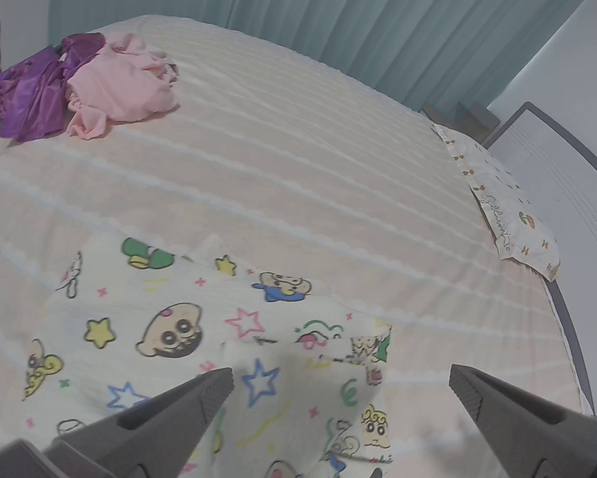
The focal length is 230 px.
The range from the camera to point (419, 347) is 244 mm.
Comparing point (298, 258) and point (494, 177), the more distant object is point (494, 177).
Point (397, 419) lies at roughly 184 mm from the camera.
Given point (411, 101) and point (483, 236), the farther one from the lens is point (411, 101).
